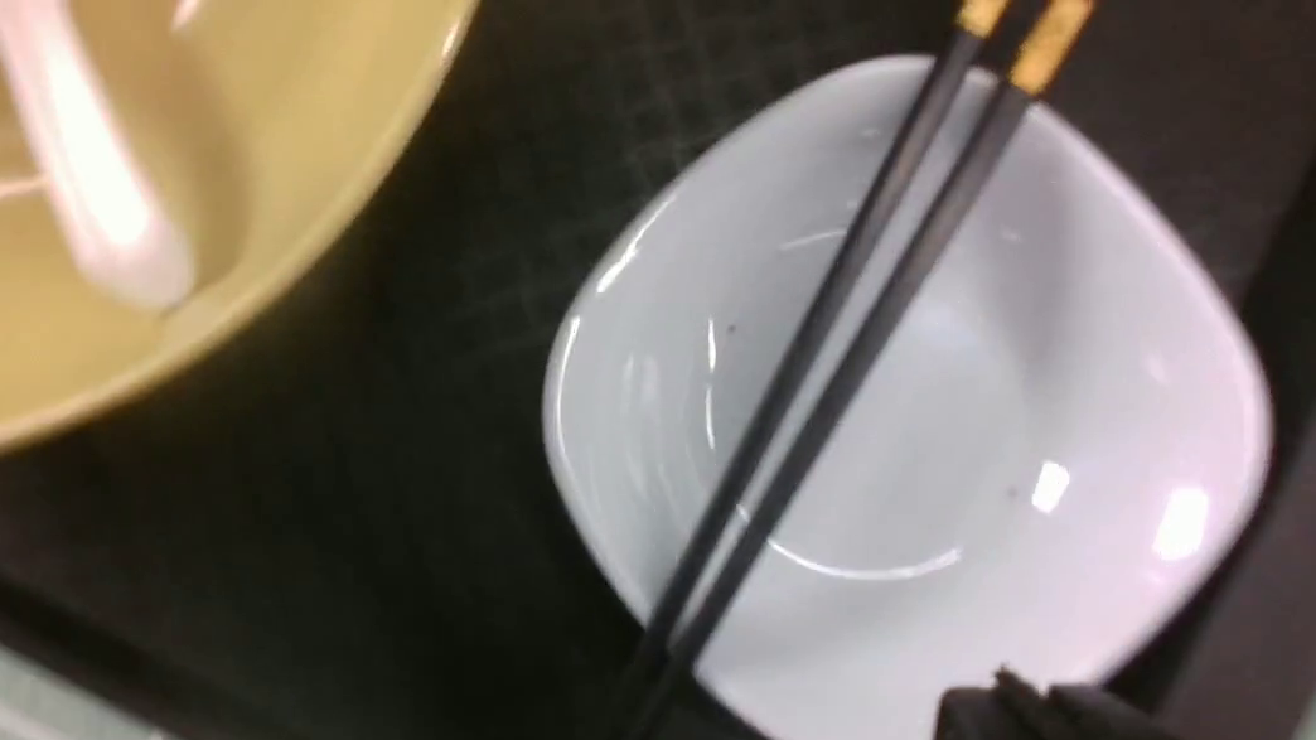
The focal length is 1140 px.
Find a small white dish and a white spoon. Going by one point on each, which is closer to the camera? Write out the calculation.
Small white dish: at (1020, 512), depth ≈ 24.4 cm
White spoon: at (124, 237), depth ≈ 18.4 cm
Compare the depths: 18.4 < 24.4
Closer to the camera: white spoon
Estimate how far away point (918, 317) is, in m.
0.245
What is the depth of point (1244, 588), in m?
0.222
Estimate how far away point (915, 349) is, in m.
0.246
